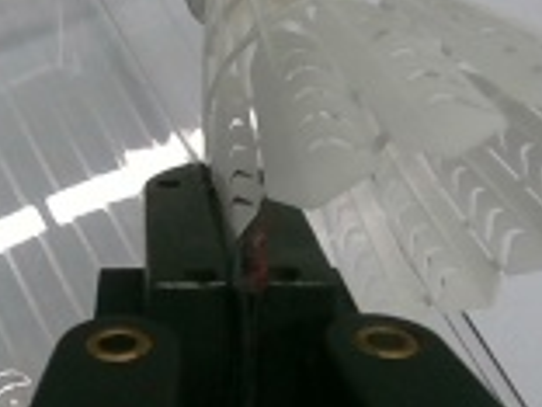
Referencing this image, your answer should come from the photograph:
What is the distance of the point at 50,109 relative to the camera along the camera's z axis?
0.22 metres

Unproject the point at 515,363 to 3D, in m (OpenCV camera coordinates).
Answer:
(0.068, 0.046, 0.220)

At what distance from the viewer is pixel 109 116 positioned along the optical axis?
0.22 meters

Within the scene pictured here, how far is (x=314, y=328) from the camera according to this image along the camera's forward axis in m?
0.09

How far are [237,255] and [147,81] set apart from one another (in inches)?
5.76

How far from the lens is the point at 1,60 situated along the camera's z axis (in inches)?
8.76

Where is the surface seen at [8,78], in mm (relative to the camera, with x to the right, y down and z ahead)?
(-78, -37, 221)

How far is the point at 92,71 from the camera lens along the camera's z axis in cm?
22.7

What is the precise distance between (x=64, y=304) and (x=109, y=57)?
7.8 centimetres

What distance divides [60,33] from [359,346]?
7.04 inches

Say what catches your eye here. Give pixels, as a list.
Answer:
- shuttlecock (373, 81)

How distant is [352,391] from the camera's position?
7.4 centimetres

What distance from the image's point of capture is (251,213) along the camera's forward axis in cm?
10.2

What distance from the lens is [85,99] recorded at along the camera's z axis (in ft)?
0.73

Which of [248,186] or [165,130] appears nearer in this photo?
[248,186]
